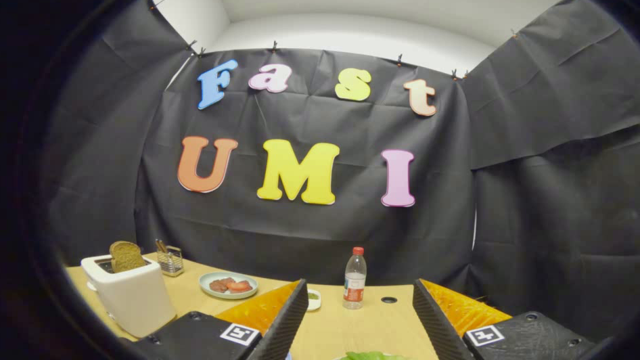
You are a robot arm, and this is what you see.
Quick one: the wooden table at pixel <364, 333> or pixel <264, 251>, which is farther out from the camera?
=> pixel <264, 251>
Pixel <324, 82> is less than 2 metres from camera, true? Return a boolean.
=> true
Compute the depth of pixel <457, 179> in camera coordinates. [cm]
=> 91.8 centimetres
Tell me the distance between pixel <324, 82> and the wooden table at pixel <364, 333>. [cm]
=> 124.9 centimetres
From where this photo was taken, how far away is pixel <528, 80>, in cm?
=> 47.8 centimetres
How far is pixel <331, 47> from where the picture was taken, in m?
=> 1.139 metres
